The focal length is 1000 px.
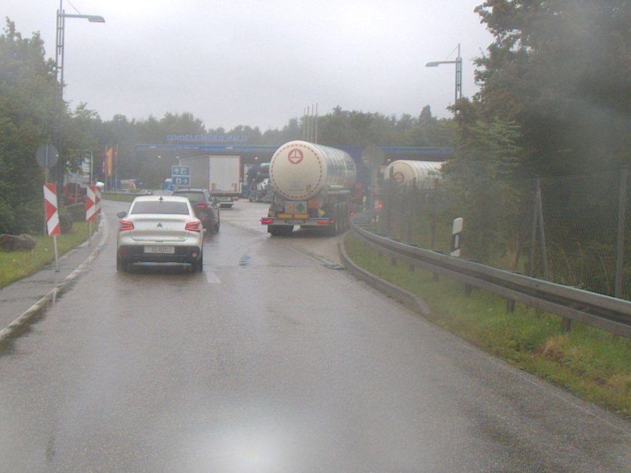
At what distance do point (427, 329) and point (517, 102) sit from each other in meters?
13.0

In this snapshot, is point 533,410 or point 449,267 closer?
point 533,410

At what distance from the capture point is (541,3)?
83.3 feet

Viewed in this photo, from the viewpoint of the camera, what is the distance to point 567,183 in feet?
86.9

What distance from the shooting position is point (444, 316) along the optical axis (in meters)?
13.9

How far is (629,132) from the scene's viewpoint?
931 inches

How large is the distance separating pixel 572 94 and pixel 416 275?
29.0 ft

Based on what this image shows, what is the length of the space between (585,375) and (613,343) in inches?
42.3

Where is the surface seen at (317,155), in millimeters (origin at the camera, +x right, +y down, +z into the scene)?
(71, -2728, 35044)

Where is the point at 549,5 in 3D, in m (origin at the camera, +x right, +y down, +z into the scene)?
(5.61, -5.31, 24.35)

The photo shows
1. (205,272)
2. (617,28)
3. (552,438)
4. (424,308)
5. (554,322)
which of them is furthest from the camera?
(617,28)

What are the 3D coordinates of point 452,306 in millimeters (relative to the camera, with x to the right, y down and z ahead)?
(1899, 921, 14162)

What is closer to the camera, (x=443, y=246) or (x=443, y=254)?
(x=443, y=246)

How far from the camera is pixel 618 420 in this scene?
25.1ft

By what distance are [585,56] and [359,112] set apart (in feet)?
39.2

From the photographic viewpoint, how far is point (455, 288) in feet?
51.0

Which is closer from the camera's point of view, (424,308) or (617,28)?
(424,308)

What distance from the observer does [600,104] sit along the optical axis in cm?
2362

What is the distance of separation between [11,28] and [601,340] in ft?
175

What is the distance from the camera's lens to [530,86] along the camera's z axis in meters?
24.1

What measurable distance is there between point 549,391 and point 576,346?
1887 millimetres

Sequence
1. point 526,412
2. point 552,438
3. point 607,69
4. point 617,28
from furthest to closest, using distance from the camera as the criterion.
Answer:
1. point 617,28
2. point 607,69
3. point 526,412
4. point 552,438

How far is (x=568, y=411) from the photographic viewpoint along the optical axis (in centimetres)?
788
